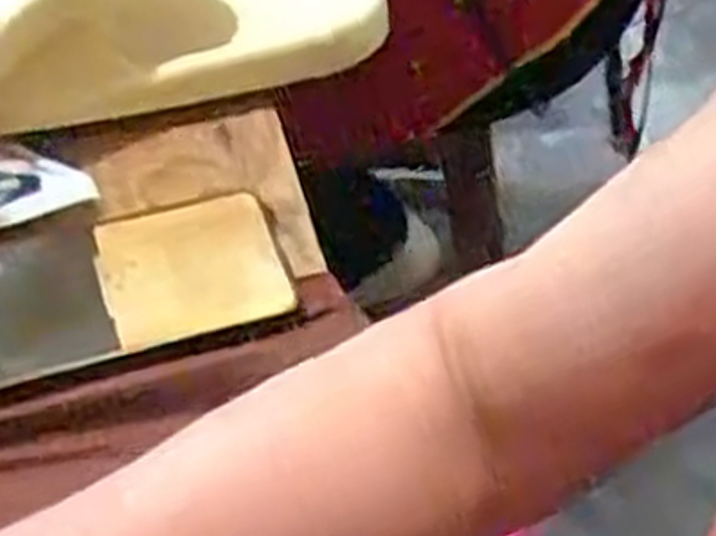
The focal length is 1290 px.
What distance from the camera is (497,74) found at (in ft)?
2.711

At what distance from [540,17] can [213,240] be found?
1.253 ft

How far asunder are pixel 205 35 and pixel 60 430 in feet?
0.672

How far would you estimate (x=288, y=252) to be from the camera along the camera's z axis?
1.654ft

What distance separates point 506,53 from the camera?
0.825 m

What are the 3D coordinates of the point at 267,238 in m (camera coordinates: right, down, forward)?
(-0.035, -0.011, 0.498)

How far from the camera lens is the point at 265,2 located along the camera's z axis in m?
0.582

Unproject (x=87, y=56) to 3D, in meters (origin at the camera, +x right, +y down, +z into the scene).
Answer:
(-0.108, -0.085, 0.529)

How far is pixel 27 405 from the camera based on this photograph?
454 millimetres

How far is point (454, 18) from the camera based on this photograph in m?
0.785

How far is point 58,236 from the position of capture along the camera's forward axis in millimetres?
507

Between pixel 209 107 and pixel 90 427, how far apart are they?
0.568 ft

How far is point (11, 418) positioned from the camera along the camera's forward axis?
45.3 centimetres

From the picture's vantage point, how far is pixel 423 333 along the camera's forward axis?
0.377 metres

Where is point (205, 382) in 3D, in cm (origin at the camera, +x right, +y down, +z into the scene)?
(-5.4, 4.1, 46.3)

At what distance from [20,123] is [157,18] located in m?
0.072

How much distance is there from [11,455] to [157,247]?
9.9cm
